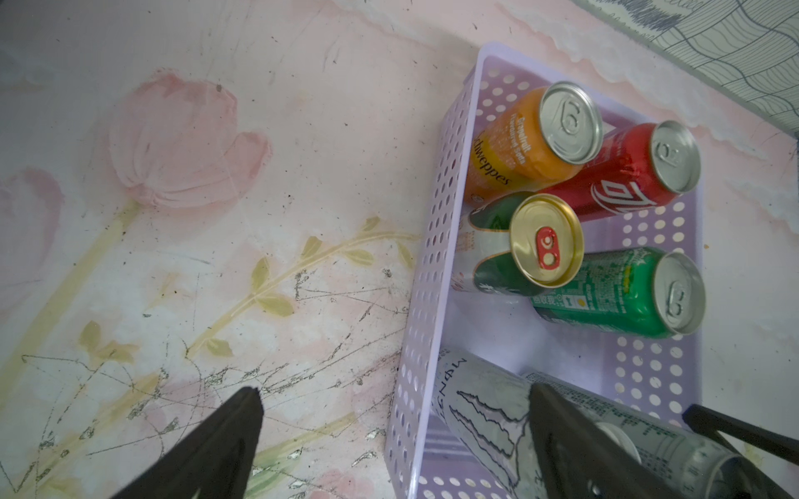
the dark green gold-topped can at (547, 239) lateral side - Right.
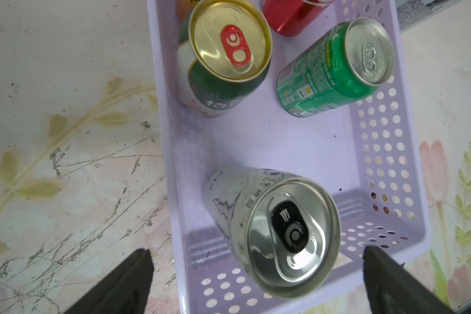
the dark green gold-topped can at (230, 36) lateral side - Left.
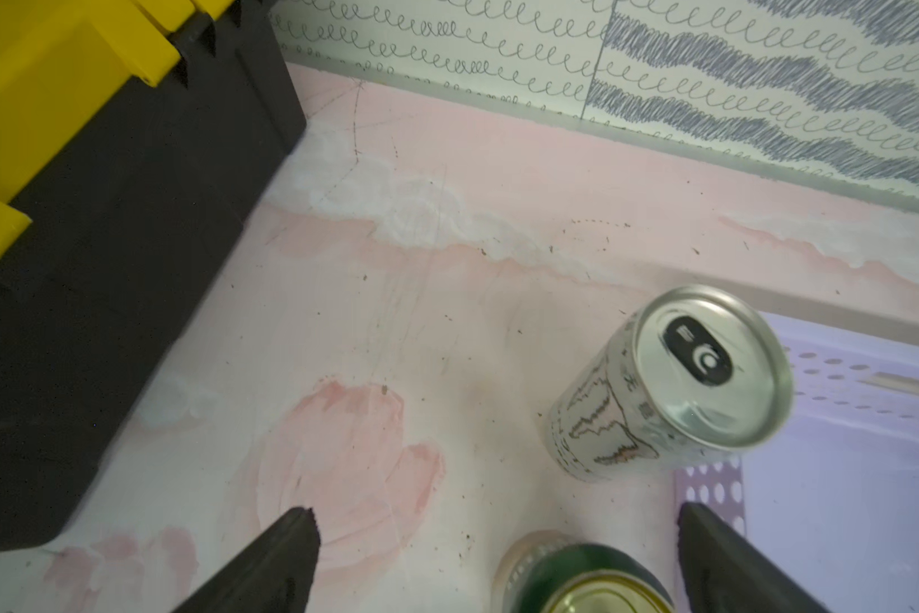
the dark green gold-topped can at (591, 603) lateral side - Right.
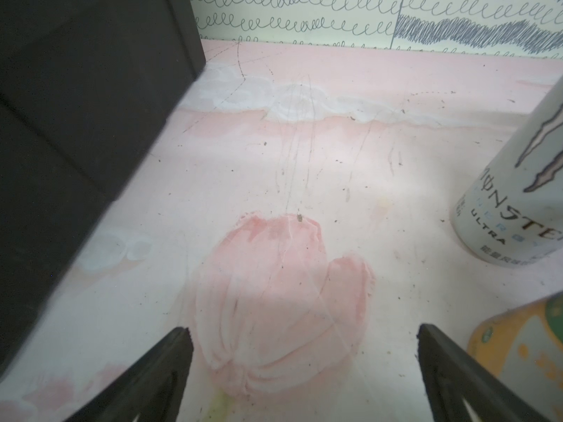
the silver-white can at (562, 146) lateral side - Right.
